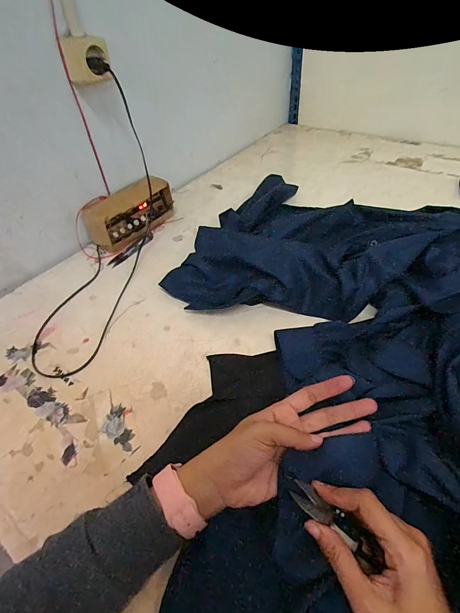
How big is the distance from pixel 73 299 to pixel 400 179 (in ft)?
2.504

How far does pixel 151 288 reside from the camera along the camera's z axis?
0.551 metres

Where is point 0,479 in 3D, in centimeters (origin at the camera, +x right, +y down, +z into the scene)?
(-25.9, 19.5, 35.7)

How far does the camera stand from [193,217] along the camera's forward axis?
27.54 inches

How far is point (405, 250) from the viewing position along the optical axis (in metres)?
0.470

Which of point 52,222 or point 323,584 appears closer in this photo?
point 323,584

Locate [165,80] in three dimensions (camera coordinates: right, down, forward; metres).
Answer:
(-0.141, -0.497, 0.694)

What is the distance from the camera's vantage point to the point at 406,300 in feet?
1.392

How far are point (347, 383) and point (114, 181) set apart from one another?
0.599m

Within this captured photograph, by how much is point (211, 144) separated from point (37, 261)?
53.9 centimetres

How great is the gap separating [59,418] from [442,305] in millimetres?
506

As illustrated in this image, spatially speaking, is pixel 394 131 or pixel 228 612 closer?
pixel 228 612

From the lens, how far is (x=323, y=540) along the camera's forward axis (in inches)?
9.88

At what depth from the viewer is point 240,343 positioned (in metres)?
0.465

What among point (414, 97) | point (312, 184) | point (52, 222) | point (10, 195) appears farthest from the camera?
point (414, 97)

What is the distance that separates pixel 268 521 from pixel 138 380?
23.2cm

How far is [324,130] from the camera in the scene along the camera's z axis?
101.1cm

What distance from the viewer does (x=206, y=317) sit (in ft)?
1.640

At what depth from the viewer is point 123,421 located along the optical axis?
39.3cm

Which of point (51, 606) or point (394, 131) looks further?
point (394, 131)

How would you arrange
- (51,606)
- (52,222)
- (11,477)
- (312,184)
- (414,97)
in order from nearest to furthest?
(51,606) → (11,477) → (52,222) → (312,184) → (414,97)

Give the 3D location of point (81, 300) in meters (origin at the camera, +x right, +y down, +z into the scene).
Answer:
(-0.254, -0.010, 0.540)

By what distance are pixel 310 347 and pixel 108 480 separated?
0.938 feet
